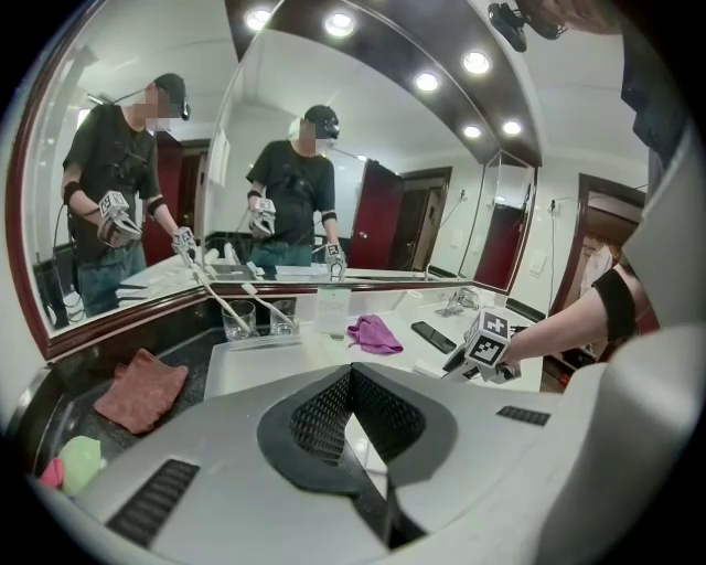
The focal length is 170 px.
> What's the 3D distance the spot at (325, 298) to the spot at (324, 306), in cm? Reply in plain English.
Approximately 2.1 cm.
> What's the 3D distance the spot at (339, 371) to the spot at (386, 376), in cm? Reply in plain English.
Approximately 3.0 cm.
> What's the 3D distance the spot at (385, 238) to the spot at (493, 334), in cm? Reply in plain English.
Approximately 204.3 cm.
> What's the distance from my viewpoint to the spot at (285, 161), in cm? Reply in plain English.
77.4 cm or so.
> Tell me if the spot at (493, 334) is nearer to the camera than 38 cm. (yes/no)
Yes.
